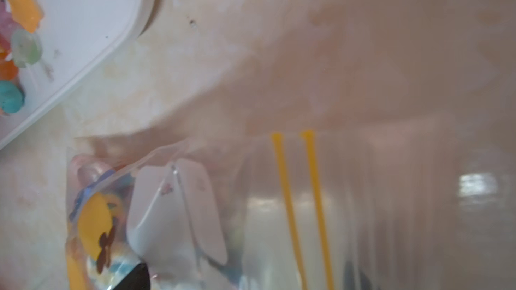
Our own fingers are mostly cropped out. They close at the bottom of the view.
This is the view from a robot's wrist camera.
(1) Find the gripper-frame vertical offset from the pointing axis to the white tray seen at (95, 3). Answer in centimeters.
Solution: 9.3 up
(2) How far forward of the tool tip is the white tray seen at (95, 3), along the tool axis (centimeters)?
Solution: 8.0
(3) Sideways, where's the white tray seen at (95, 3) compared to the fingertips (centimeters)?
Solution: 7.9 left
